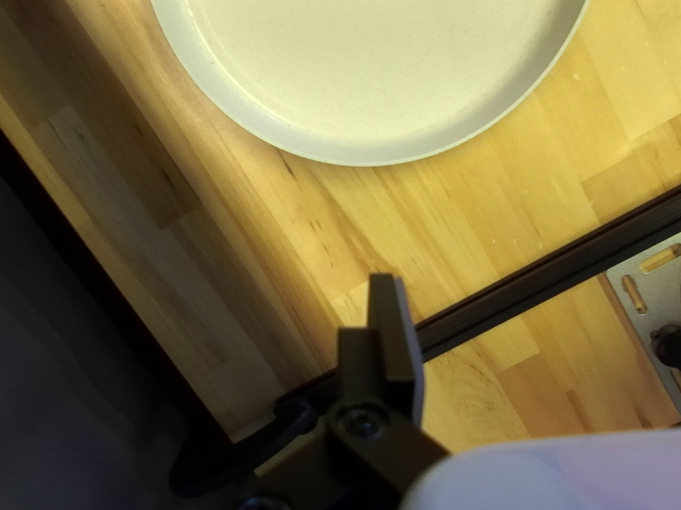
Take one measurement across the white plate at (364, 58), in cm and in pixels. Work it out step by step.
Real size ~ 21.2 cm
Opposite edges: (181, 62), (553, 62)
Size in pixels = 553 - 181 = 372 px
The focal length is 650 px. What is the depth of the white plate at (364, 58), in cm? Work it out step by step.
Distance from the camera = focal length * real size / size in pixels = 650 * 21.2 / 372 = 37.0 cm
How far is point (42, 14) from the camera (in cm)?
39.0
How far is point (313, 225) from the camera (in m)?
0.42
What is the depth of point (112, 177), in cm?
42.0
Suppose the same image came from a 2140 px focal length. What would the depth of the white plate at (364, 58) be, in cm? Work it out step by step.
Distance from the camera = focal length * real size / size in pixels = 2140 * 21.2 / 372 = 122.0 cm
